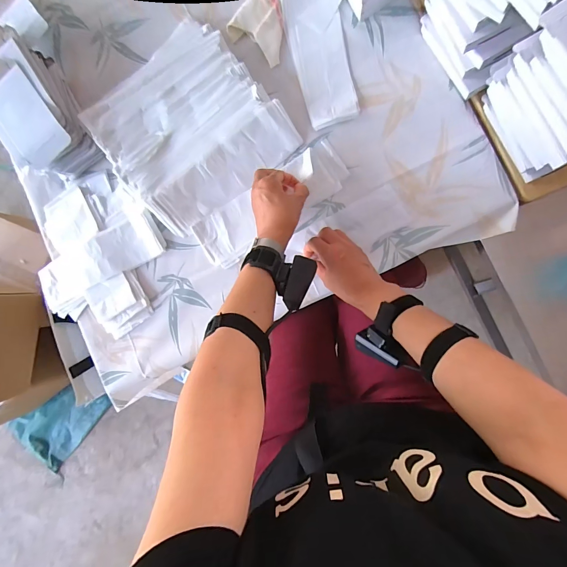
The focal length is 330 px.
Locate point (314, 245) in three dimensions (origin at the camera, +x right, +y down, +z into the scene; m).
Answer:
(0.047, -0.058, 0.508)

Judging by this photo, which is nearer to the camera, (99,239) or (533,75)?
(533,75)

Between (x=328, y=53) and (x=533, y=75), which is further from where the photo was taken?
(x=328, y=53)

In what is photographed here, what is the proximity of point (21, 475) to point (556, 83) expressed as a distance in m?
1.846

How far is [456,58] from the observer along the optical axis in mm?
515

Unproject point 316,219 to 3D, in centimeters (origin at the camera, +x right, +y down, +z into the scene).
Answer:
(5.6, -11.0, 56.4)

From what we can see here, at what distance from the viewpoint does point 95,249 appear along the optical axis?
0.596 metres

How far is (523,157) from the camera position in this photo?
1.610 ft

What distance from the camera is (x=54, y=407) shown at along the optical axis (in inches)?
48.23

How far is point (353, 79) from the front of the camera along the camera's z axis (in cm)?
56.3

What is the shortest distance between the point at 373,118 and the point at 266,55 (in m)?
0.218

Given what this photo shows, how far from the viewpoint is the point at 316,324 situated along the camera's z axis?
0.559 m

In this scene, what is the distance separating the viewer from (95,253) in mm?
597

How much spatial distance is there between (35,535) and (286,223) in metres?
1.590

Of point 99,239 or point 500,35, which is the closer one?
point 500,35

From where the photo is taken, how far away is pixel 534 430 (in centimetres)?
28.4

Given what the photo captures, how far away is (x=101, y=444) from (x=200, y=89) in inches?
49.01

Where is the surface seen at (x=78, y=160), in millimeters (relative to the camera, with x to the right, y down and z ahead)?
(-372, -222, 598)

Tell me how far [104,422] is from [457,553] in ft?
4.273

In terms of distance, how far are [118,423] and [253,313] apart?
112.8 centimetres

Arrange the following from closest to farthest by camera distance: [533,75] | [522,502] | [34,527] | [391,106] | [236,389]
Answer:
[522,502] → [236,389] → [533,75] → [391,106] → [34,527]

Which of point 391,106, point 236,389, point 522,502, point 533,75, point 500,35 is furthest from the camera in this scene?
point 391,106

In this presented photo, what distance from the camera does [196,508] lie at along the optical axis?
23.5 centimetres
